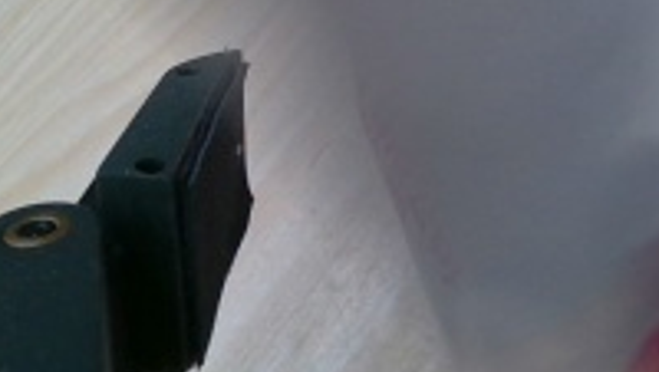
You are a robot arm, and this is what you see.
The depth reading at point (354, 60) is 7.7 inches.
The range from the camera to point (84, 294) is 2.6 inches.
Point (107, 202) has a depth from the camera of 3.1 inches.
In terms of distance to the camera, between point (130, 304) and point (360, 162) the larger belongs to point (360, 162).
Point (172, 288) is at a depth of 3.2 inches.
